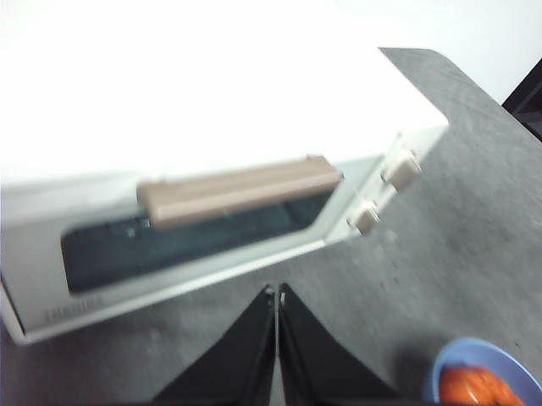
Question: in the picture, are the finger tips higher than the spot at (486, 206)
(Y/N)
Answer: N

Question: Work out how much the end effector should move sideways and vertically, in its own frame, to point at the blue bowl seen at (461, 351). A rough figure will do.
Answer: 19 cm right and 21 cm down

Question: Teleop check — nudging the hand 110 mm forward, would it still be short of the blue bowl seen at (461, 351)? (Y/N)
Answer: Y

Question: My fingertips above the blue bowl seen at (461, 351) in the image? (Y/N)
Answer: Y

